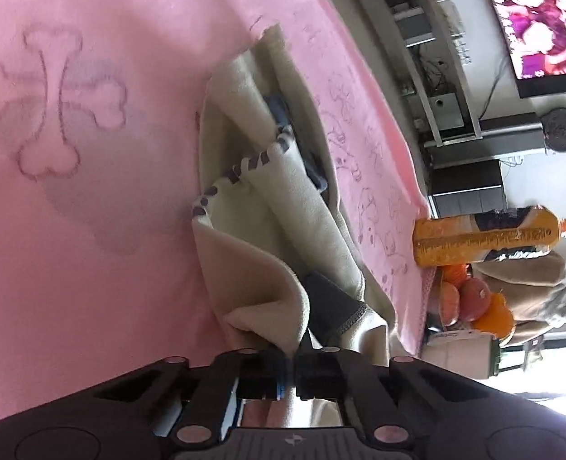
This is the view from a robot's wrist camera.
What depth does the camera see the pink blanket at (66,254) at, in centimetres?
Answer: 13.0
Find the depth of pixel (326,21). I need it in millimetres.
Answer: 391
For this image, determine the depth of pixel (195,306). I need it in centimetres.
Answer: 18.5
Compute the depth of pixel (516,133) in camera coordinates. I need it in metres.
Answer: 1.803
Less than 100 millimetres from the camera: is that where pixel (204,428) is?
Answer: yep
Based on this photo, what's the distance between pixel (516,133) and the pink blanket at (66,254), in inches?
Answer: 96.7
